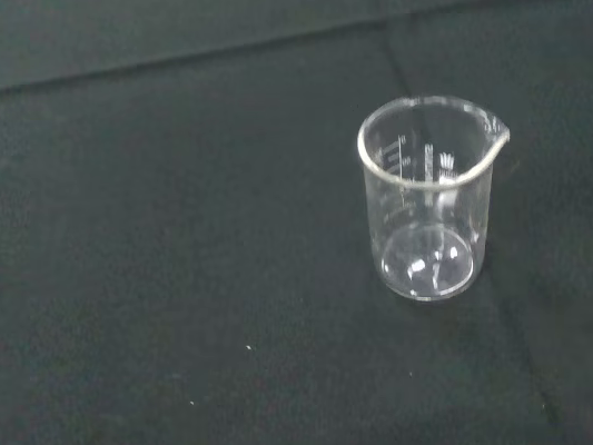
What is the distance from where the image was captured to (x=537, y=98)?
48.3cm

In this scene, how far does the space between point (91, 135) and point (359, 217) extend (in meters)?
0.22

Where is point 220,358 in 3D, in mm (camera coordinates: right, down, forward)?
(-41, 74, 373)

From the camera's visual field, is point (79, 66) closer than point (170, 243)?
No

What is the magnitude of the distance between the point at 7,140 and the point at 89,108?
0.213 feet

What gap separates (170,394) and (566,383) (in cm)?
20.2

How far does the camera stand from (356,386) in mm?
352

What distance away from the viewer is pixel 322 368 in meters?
0.36

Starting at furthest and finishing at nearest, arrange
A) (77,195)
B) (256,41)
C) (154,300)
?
(256,41)
(77,195)
(154,300)

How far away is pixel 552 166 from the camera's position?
437 millimetres

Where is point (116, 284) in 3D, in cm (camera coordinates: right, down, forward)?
(-10.9, 3.7, 41.8)

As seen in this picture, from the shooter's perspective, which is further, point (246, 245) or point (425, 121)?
point (246, 245)

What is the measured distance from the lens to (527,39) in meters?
0.53

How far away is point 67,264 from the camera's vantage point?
0.43m

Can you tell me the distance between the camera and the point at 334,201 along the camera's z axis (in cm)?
44.1

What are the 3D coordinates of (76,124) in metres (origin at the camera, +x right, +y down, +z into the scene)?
(-0.169, -0.076, 0.530)

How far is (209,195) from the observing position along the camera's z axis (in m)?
0.46

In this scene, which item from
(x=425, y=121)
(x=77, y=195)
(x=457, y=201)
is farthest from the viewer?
(x=77, y=195)

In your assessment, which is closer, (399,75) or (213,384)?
(213,384)

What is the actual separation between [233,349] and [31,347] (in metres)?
0.12

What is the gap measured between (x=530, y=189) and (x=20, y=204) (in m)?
0.34

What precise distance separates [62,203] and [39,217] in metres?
0.02

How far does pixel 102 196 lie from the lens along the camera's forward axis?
18.57 inches
